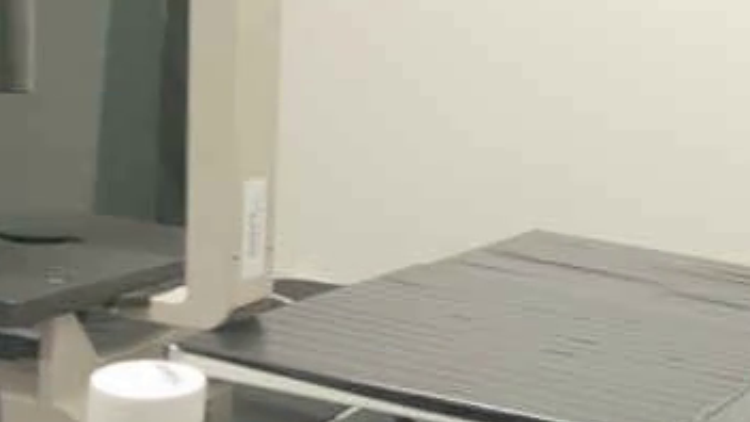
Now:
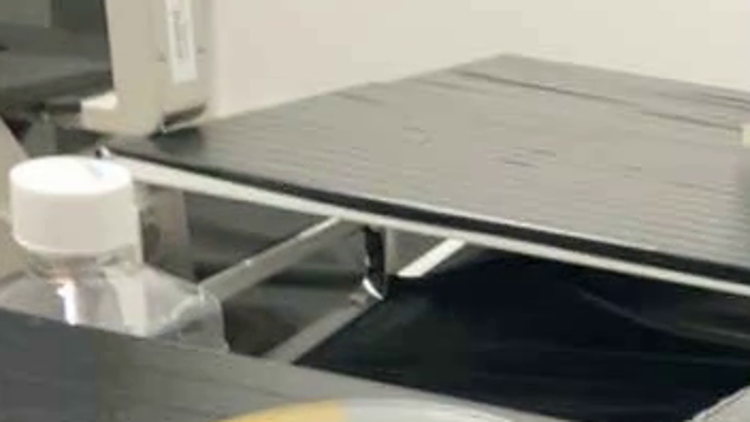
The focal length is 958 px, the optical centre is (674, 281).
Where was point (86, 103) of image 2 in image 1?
[156, 297]
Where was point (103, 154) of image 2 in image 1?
[171, 351]
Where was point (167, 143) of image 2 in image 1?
[230, 337]
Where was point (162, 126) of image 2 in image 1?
[227, 320]
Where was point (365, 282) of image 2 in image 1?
out of view
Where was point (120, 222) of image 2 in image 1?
out of view
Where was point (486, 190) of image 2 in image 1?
[536, 386]
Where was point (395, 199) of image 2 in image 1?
[450, 397]
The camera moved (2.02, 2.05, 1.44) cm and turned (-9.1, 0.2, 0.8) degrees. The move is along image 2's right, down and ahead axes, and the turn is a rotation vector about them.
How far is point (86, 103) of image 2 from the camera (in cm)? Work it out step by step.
Same point in image 1: (156, 297)
Lens distortion: small
With the camera's turn undone = (156, 297) rotated by (9.1, -0.2, -0.8) degrees = (146, 151)
Parallax in x = 146 − 86 = 60 px
Pixels from centre = 146 − 674 = -528 px
Depth = (focal length × move right − pixels from centre × move ahead) ÷ parallax = (958 × 2.02 − (-528) × 1.44) ÷ 60 = (1935.16 − (-760.32)) ÷ 60 = 2695.48 ÷ 60 = 44.9 cm
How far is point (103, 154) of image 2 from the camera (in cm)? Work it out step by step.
Same point in image 1: (171, 351)
Lens distortion: small
With the camera's turn undone = (171, 351) rotated by (9.1, -0.2, -0.8) degrees = (166, 206)
Parallax in x = 166 − 103 = 63 px
Pixels from centre = 166 − 674 = -508 px
Depth = (focal length × move right − pixels from centre × move ahead) ÷ parallax = (958 × 2.02 − (-508) × 1.44) ÷ 63 = (1935.16 − (-731.52)) ÷ 63 = 2666.68 ÷ 63 = 42.3 cm
